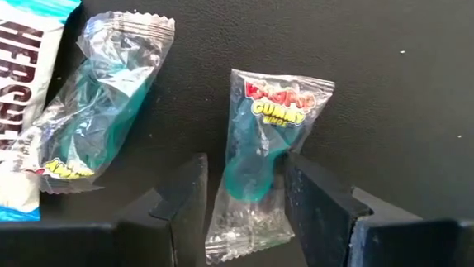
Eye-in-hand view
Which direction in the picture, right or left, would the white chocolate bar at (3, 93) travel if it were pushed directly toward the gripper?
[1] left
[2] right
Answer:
2
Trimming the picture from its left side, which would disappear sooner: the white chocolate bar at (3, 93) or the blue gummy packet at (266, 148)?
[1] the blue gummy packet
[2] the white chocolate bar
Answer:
2
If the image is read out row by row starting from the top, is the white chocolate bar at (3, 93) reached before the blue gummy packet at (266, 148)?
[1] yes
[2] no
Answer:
1
